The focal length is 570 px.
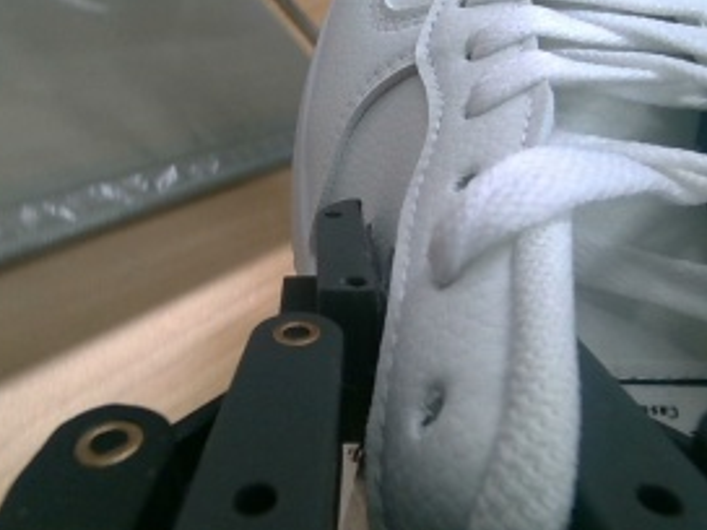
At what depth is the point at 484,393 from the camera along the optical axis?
65 mm

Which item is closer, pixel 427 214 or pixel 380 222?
pixel 427 214

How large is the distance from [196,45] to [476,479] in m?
0.42

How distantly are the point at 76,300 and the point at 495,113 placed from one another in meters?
0.25

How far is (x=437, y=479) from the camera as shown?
0.212 feet

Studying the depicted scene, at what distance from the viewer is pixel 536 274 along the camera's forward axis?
0.07m

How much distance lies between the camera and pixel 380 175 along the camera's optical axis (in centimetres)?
11.2

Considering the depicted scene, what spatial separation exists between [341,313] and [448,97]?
0.133 feet

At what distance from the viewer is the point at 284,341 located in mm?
76

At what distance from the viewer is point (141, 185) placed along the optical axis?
32.5cm

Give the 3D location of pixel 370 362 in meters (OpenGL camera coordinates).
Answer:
(0.003, -0.015, -0.088)

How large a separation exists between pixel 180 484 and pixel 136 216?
274 mm

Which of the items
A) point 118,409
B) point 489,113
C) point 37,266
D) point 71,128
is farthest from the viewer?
point 71,128

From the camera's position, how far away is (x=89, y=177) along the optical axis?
1.015 ft

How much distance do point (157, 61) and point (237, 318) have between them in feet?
0.65

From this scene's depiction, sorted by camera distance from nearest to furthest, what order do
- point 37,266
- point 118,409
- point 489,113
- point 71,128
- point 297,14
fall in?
1. point 118,409
2. point 489,113
3. point 37,266
4. point 71,128
5. point 297,14

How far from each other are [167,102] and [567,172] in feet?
1.13

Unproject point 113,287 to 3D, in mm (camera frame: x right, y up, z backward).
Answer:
(-123, -11, -287)

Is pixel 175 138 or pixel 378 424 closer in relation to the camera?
pixel 378 424

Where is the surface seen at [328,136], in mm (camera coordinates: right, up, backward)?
(-6, 30, -133)

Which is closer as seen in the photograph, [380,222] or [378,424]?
[378,424]

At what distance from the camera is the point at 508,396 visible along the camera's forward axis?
64 mm

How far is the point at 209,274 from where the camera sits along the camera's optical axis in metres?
0.32
